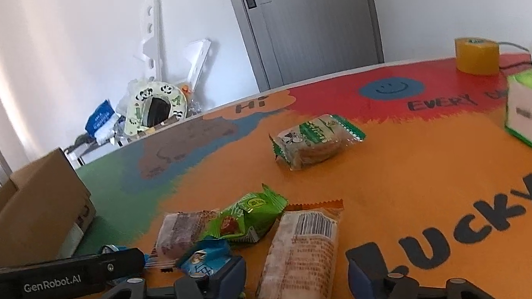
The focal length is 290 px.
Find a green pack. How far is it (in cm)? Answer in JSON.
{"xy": [247, 220], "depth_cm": 19.8}
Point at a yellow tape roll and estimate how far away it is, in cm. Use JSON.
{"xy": [476, 54], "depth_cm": 35.5}
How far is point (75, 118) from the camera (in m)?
1.74
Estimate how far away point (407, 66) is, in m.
0.45
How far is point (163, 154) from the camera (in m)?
0.40
